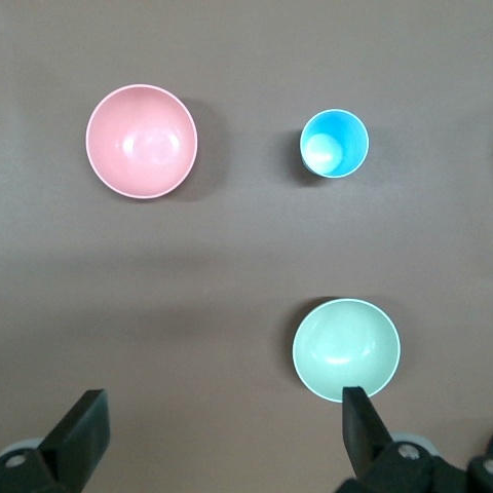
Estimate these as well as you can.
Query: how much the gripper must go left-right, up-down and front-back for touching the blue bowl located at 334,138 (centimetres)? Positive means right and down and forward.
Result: (+12.0, -16.1, +37.3)
